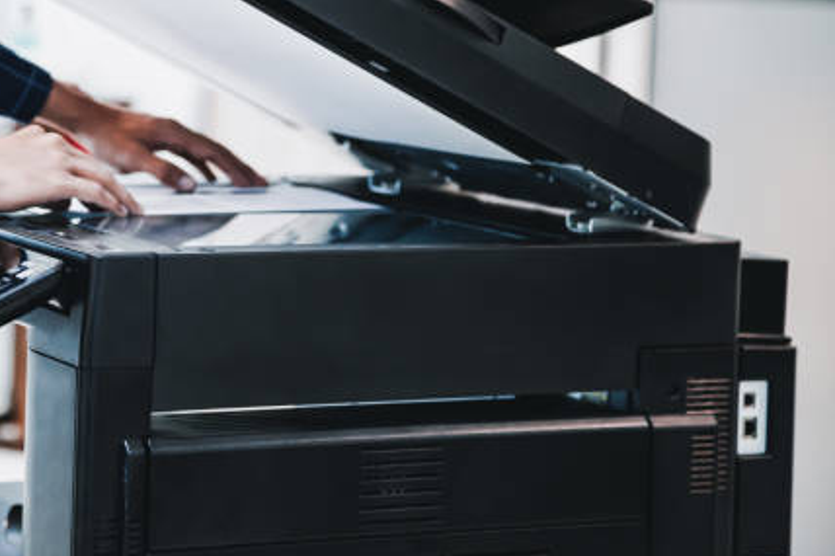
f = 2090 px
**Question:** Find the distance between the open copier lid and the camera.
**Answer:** The depth is 1.35 m.

